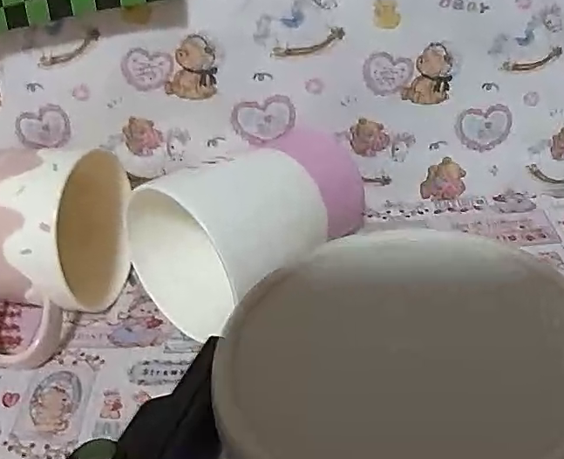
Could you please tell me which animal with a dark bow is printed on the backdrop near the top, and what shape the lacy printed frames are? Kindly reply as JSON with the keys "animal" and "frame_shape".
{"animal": "bear", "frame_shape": "heart"}
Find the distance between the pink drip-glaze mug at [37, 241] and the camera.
229mm
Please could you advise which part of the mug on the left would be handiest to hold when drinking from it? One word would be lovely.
Handle
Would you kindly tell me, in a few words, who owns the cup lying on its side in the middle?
Sorry, the photo can't show that.
